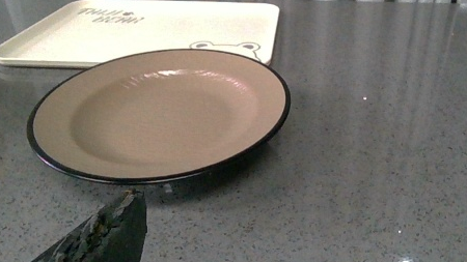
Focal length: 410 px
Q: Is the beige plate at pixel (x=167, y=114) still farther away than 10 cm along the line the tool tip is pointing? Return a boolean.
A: True
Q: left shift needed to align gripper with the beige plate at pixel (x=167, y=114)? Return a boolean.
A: True
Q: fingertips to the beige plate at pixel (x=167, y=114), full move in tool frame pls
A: Left: 10.9 cm / down: 13.6 cm / forward: 26.8 cm
